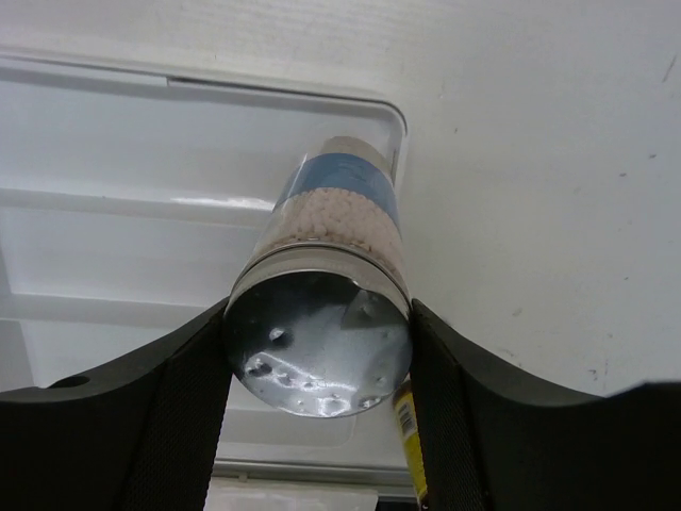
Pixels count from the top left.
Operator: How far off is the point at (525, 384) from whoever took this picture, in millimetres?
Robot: 75 millimetres.
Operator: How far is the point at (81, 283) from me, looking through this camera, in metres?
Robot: 0.300 metres.
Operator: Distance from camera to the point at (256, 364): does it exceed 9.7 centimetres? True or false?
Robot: True.
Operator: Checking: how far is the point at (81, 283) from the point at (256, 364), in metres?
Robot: 0.240 metres.
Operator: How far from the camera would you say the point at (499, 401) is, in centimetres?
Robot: 6.3 centimetres.
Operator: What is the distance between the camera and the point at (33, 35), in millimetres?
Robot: 241 millimetres.
